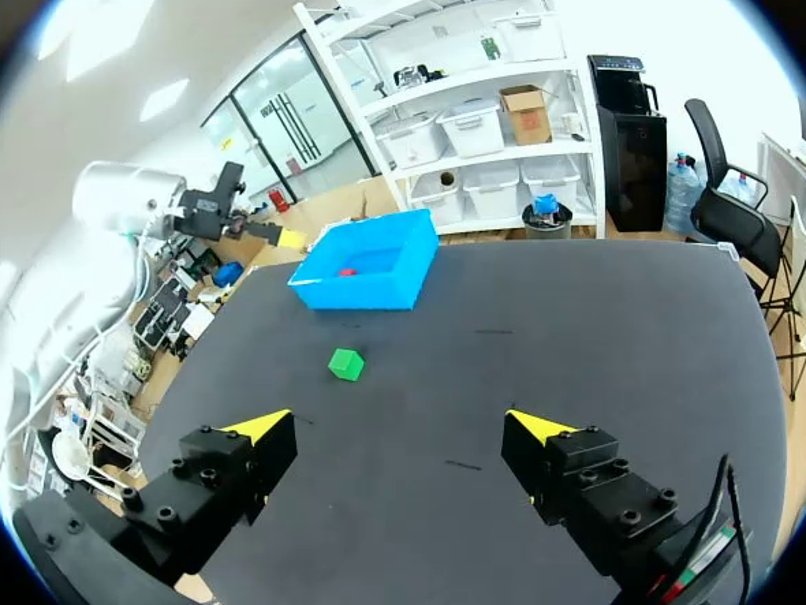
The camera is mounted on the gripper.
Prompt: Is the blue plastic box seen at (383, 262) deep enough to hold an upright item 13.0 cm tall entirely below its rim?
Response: no

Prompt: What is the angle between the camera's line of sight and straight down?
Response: 50 degrees

